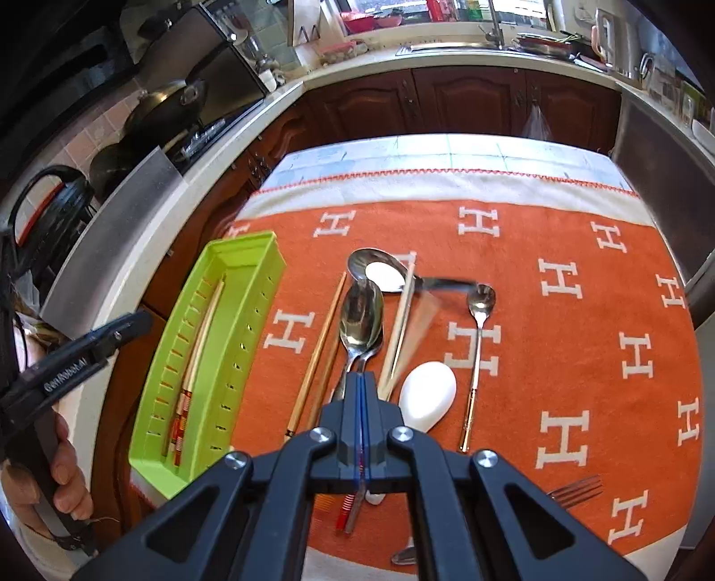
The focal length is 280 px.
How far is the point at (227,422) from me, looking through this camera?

21.8 centimeters.

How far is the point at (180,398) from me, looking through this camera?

25.3 centimeters.

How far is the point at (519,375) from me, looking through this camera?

18.4 centimeters.

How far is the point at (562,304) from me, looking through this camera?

19.9 centimeters.

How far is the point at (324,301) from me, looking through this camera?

27.3 centimeters.

